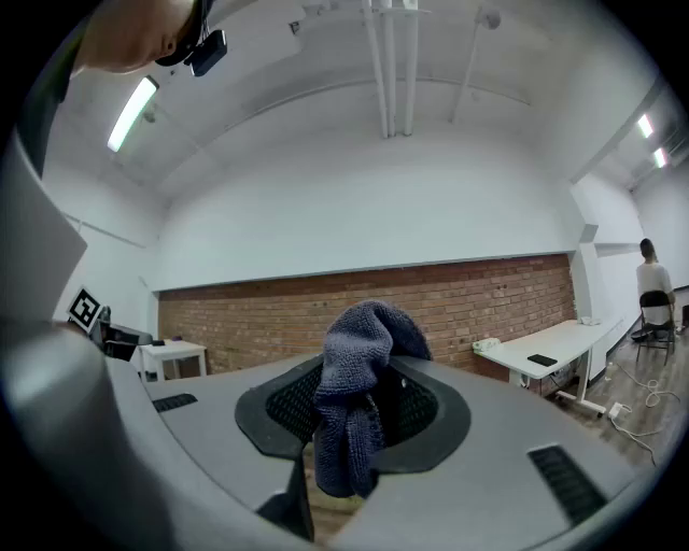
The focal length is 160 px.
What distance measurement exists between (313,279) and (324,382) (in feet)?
4.113

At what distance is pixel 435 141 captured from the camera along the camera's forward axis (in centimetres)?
123.2

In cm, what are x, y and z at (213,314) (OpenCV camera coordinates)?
(-147.3, 44.0, 141.2)

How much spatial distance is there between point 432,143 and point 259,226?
71.03 inches

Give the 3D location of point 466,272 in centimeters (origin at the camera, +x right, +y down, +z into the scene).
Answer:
(88.0, -0.7, 109.4)

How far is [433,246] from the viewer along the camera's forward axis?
103.7 cm

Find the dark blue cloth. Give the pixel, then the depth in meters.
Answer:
(359, 355), 0.076 meters

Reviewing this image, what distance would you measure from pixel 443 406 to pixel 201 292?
2326 mm

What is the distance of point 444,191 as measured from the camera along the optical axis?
110.6cm

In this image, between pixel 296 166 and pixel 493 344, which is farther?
pixel 296 166

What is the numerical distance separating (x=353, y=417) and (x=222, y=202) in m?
2.259

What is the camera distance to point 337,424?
2.73 inches

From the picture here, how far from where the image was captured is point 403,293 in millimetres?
1151

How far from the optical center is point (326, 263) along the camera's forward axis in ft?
3.738

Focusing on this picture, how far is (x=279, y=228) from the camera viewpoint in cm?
126.7

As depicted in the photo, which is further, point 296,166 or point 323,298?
point 296,166

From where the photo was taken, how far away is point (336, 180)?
4.180 ft

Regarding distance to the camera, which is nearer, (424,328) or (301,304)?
(424,328)
